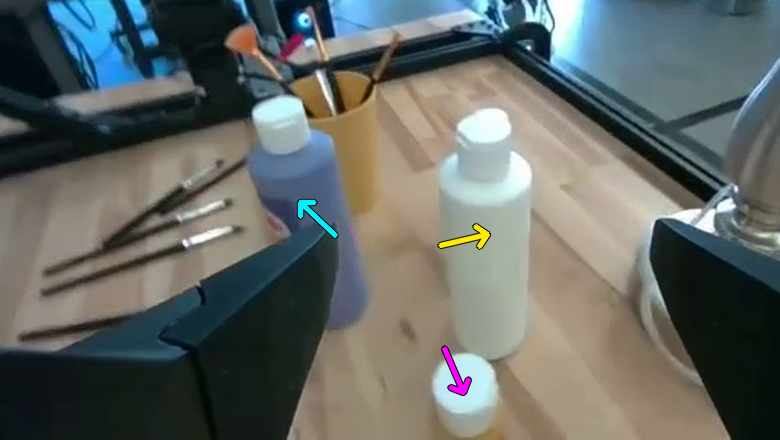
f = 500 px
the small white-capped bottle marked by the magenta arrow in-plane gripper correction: Left by 0 inches, down by 4 inches.
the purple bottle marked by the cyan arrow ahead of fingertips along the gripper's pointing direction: 6 inches.
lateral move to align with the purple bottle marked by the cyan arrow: Left by 4 inches.
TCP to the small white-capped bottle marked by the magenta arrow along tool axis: 2 inches.
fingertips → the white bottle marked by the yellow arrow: 6 inches.
